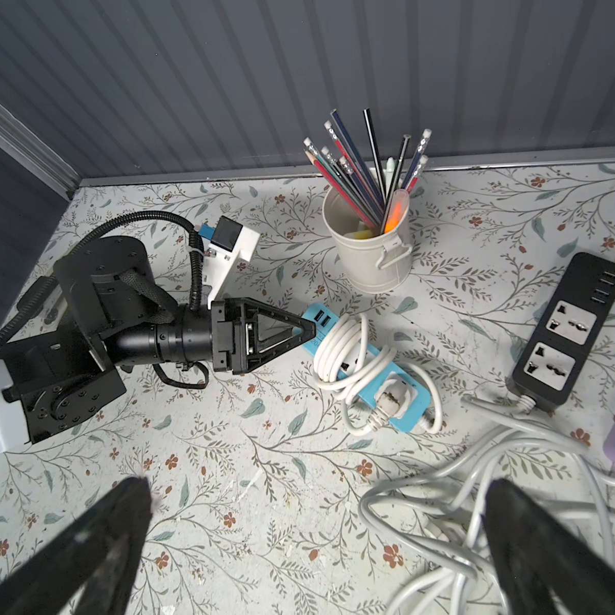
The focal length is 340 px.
Taking its longest dimension, the black power strip at 575,314 measures about 16cm.
In camera coordinates, the black power strip at 575,314 has a depth of 34cm.
The real-world distance between the pencil cup at 377,261 and the black power strip at 575,314 is approximately 20cm.
In this image, the depth of the pencil cup is roughly 38cm.
